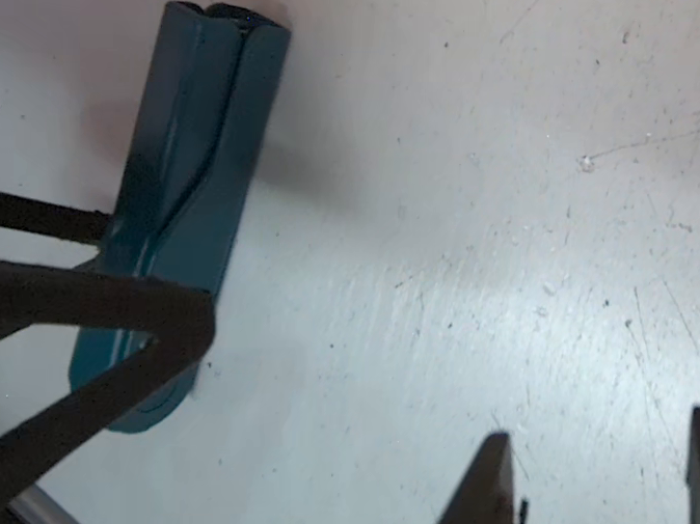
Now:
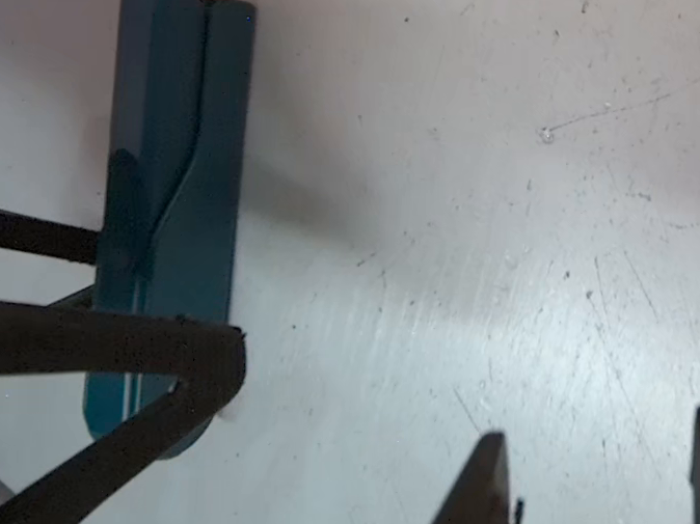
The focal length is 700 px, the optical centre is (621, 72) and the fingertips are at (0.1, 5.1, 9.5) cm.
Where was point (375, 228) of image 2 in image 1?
[414, 250]
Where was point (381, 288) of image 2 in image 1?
[420, 309]
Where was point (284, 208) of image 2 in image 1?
[320, 223]
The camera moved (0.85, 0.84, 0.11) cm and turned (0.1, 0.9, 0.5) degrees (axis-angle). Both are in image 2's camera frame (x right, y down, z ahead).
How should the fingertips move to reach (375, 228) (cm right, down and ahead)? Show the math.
Match in image 1: (414, 250)
Lens distortion: small
With the camera's turn undone = (414, 250) rotated by (-0.1, -0.9, -0.5) degrees = (403, 254)
Disparity in x = 403 - 375 = 28 px
Pixels from centre = 403 - 621 = -218 px
Depth = (focal length · move right - pixels from centre · move ahead) / disparity = (700 · 0.85 - (-218) · 0.11) / 28 = (595 - (-23.98)) / 28 = 618.98 / 28 = 22.1 cm
Right of the camera ≈ -7.8 cm
Down from the camera ≈ 4.6 cm
From the fingertips = (right, down, depth) - fingertips = (-7.8, 4.6, 22.1) - (0.1, 5.1, 9.5) = (-7.9, -0.5, 12.6) cm
If I closed now, would that point be between the fingertips? no
